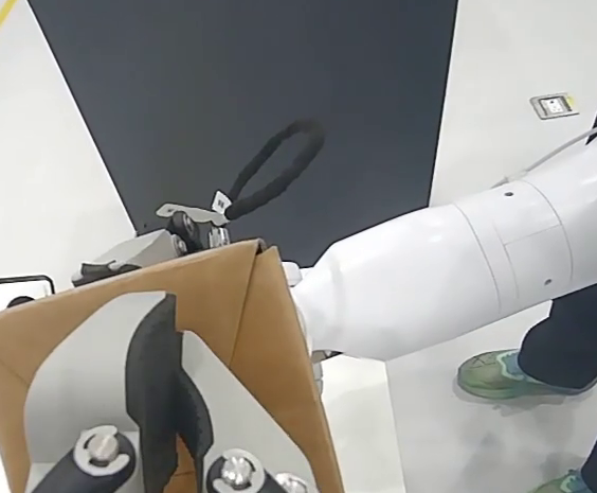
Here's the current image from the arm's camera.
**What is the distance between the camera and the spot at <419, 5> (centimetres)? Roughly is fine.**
99 centimetres

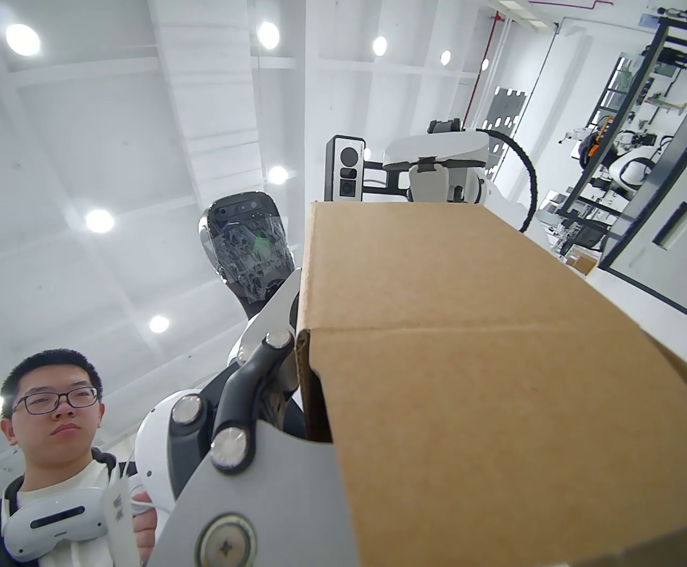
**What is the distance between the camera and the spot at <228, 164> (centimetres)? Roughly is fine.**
353 centimetres

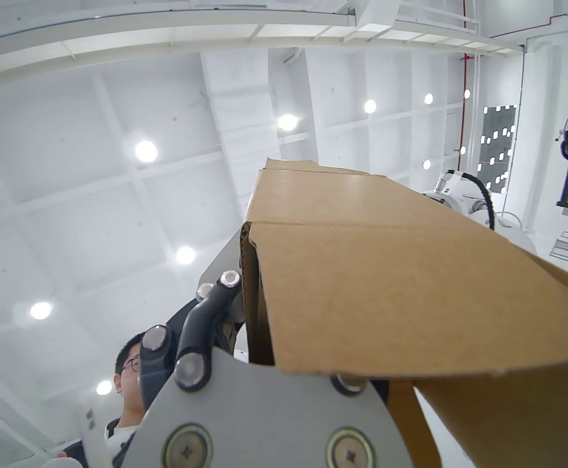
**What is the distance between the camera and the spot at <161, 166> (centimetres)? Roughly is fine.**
354 centimetres

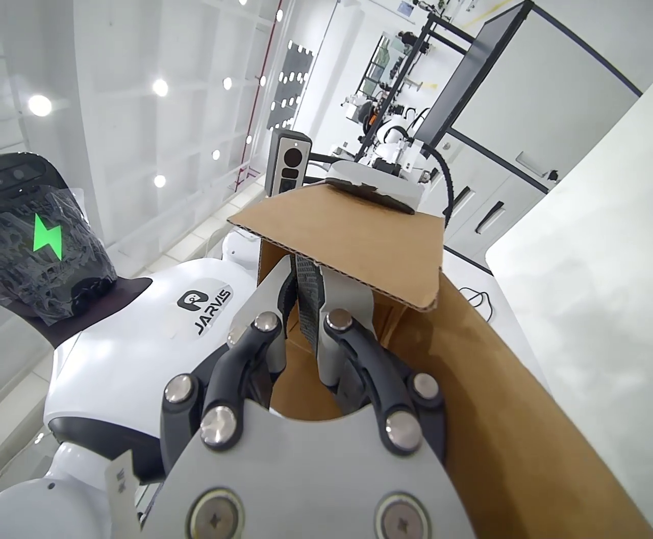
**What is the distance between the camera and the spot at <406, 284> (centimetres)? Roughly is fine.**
8 centimetres

